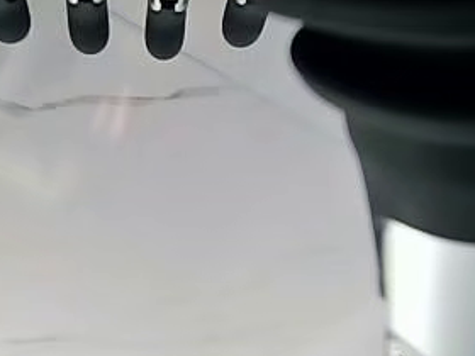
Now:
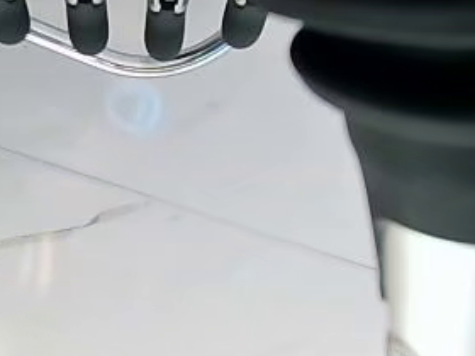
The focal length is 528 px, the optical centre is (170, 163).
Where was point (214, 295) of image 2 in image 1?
[270, 188]
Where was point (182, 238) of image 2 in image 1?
[251, 129]
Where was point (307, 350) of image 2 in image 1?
[347, 256]
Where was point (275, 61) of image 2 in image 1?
out of view
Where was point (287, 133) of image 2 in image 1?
hidden
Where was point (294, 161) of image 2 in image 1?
hidden
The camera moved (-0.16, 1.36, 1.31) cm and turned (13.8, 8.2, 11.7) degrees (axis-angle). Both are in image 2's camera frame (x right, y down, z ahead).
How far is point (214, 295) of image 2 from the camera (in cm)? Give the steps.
Same point in image 1: (270, 188)
Lens distortion: small
Corrected for the turn = (270, 188) rotated by (-13.8, -8.2, -11.7) degrees = (212, 303)
Parallax in y = 303 - 295 = 8 px, too small to triangulate
Depth ≈ 61.9 cm
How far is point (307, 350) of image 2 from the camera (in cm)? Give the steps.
Same point in image 1: (347, 256)
Lens distortion: small
Corrected for the turn = (347, 256) rotated by (-13.8, -8.2, -11.7) degrees = (304, 356)
Parallax in y = 356 - 350 = 6 px, too small to triangulate
Depth ≈ 65.6 cm
